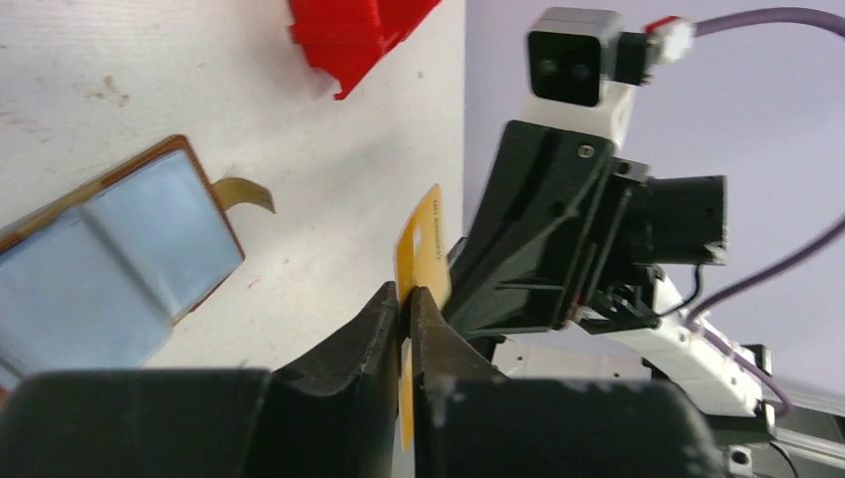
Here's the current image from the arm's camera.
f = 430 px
Tell me the sideways offset of the gold plastic credit card relative to the end effector. In cm, please.
right by 0.5 centimetres
Estimate the distance between the camera and the gold plastic credit card.
1) 3.2 centimetres 2) 14.3 centimetres 3) 8.6 centimetres 4) 5.2 centimetres
2) 14.3 centimetres
